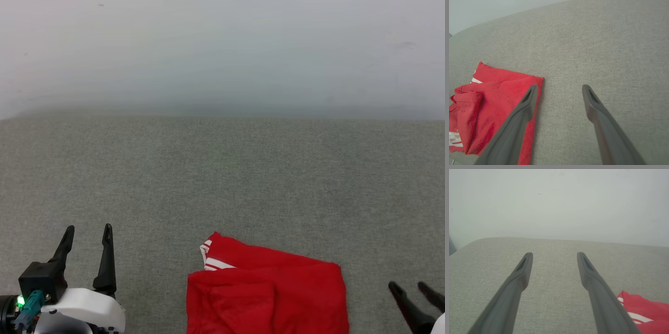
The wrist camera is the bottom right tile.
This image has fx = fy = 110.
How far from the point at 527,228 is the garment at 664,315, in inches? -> 25.8 in.
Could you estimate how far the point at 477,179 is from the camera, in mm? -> 536 mm.
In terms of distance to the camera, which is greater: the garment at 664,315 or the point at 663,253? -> The point at 663,253.
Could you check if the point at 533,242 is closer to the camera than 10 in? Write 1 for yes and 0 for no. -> 0
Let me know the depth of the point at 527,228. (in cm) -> 66.5 cm.
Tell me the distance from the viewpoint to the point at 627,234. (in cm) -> 66.3 cm.
